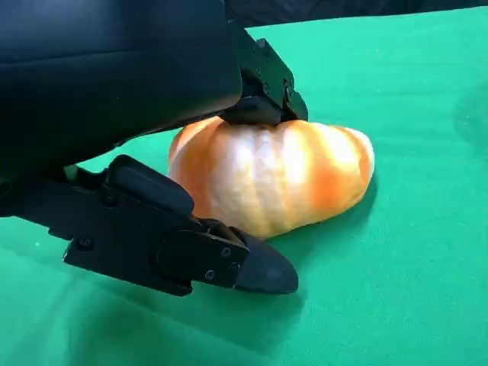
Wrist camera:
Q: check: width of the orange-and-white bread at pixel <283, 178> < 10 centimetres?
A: Yes
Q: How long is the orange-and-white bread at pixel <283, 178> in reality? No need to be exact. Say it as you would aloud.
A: Nine centimetres
